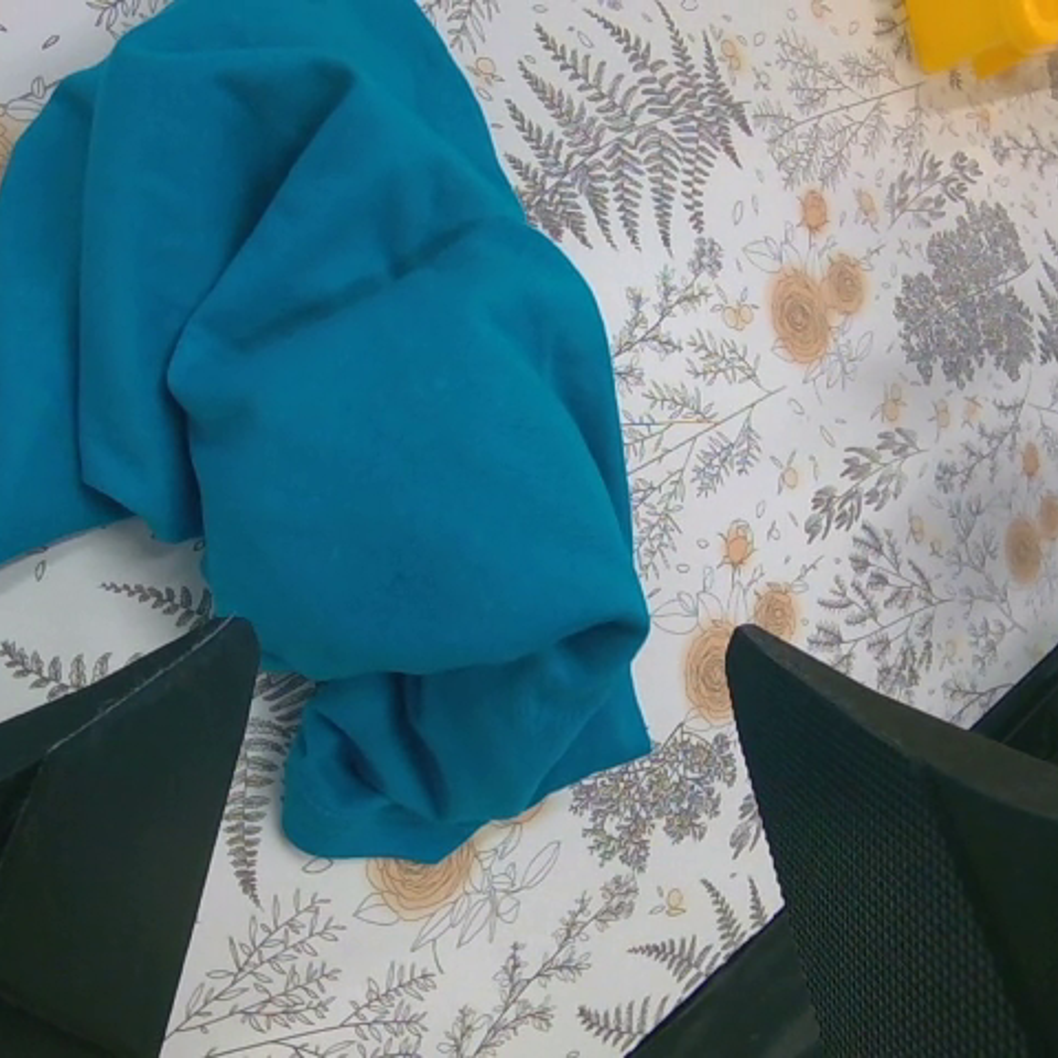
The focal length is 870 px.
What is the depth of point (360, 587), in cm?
20.2
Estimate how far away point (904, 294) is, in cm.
44.9
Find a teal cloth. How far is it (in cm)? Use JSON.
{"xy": [261, 318], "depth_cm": 21.8}
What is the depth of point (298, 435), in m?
0.20
